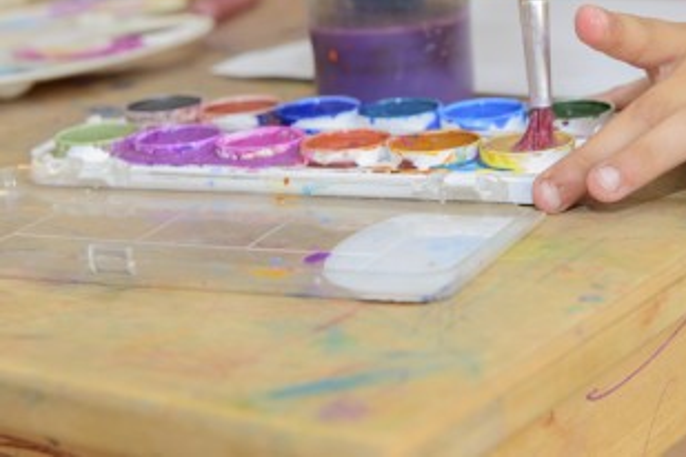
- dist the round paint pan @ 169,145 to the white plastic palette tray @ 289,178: 5 centimeters
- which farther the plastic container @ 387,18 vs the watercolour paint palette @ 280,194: the plastic container
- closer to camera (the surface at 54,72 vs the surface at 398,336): the surface at 398,336
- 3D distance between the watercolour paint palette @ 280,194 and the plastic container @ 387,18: 13 centimeters
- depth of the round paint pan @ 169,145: 75 centimeters
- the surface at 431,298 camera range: 63 centimeters
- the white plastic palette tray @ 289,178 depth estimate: 72 centimeters
